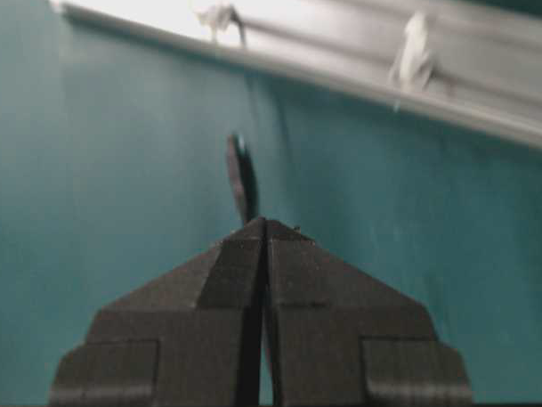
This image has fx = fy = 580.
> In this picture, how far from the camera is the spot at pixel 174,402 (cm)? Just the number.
6.6
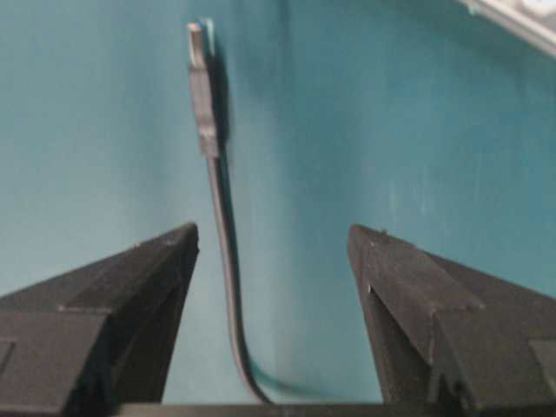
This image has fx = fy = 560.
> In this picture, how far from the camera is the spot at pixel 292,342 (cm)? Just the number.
25.8
